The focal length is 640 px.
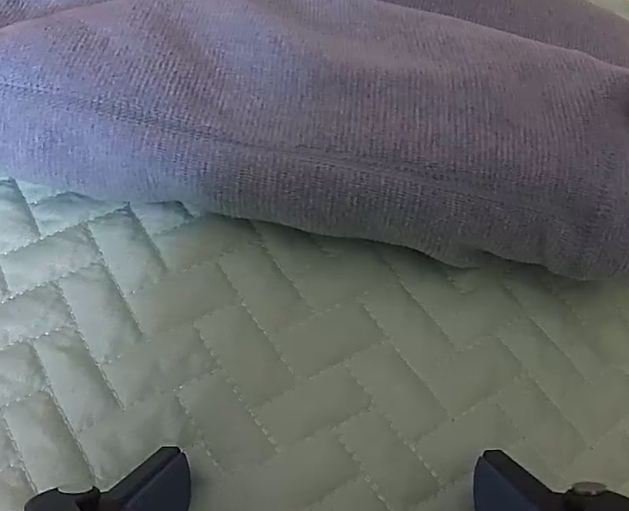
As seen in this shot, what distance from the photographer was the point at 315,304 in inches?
7.21

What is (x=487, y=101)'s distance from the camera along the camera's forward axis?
18.0 centimetres

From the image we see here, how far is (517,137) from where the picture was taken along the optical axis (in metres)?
0.18

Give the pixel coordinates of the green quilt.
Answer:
(15,343)

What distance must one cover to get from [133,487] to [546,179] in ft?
0.45

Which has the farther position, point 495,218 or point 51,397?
point 495,218

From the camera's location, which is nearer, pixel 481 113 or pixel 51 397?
pixel 51 397

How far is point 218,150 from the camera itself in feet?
0.56

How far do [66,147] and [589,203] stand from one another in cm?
15.3

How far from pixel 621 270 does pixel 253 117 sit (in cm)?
12.1

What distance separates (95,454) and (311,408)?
58mm

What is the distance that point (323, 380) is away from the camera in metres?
0.17

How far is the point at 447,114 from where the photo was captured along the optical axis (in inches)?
7.01

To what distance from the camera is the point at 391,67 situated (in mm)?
184

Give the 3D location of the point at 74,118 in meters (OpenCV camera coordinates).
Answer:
(-0.067, -0.039, 0.167)

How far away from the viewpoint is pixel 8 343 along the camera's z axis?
0.528 ft

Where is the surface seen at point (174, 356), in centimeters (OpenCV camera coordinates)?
(-3.8, 2.7, 16.7)
